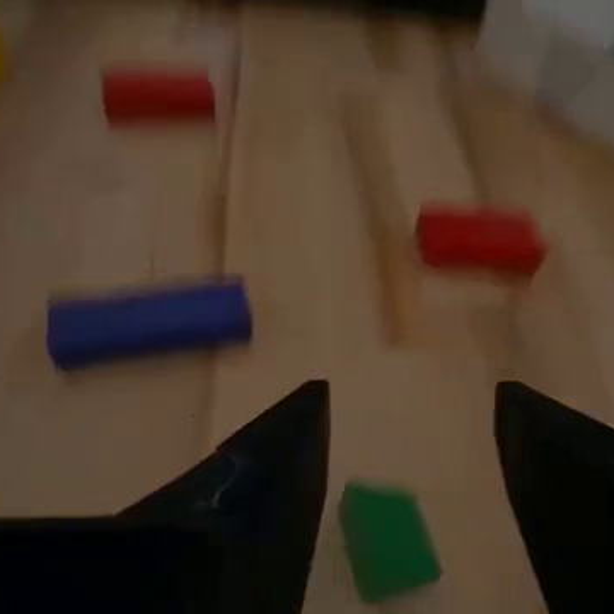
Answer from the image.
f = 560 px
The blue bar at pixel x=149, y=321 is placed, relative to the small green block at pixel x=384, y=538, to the left in this shot.
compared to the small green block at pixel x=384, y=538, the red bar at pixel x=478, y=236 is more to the right in this shot.
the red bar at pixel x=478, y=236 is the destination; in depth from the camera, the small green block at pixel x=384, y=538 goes farther
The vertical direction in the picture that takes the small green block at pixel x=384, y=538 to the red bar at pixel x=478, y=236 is up.
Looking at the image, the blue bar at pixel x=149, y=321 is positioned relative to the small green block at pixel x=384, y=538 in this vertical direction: up.
